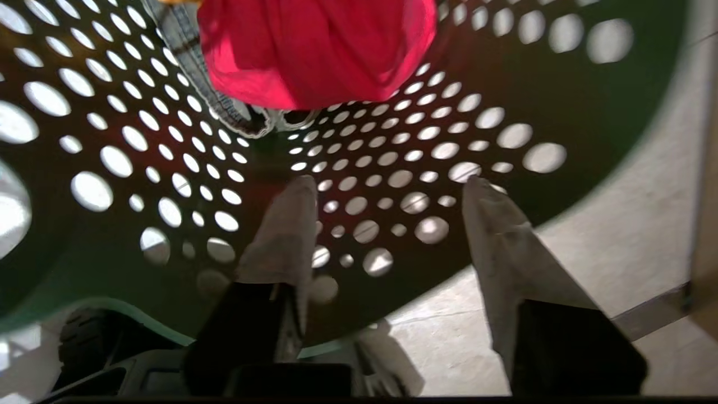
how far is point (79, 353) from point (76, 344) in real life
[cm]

They're about 1.6 centimeters apart.

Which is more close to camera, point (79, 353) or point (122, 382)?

Point (122, 382) is nearer.

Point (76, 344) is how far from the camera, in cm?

Maybe 48.7 centimeters.

